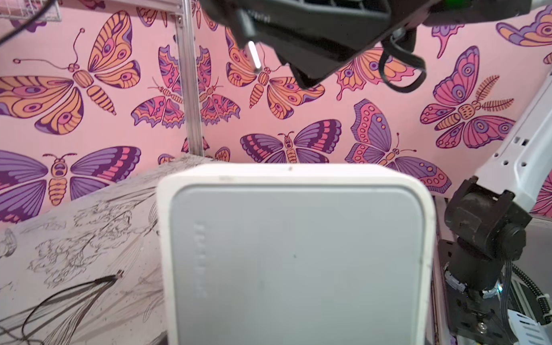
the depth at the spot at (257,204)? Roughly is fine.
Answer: Approximately 7cm.
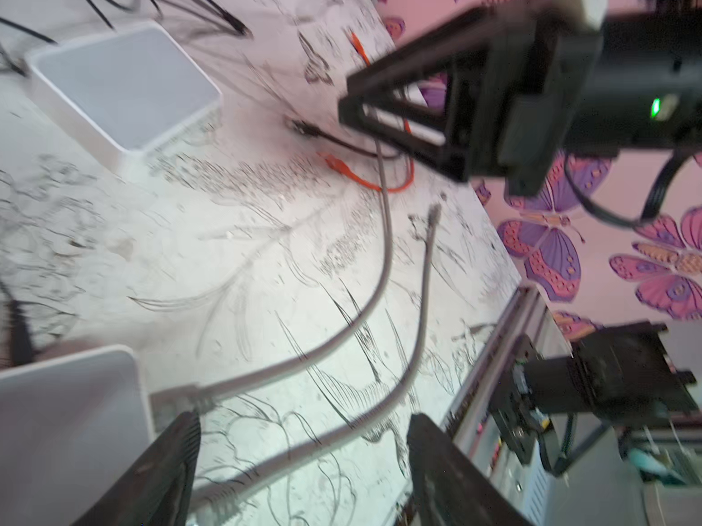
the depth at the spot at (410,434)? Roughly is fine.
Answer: Approximately 10cm.
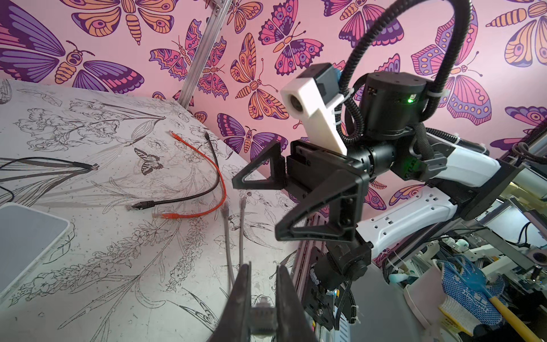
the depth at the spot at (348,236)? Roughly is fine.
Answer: Approximately 18cm.
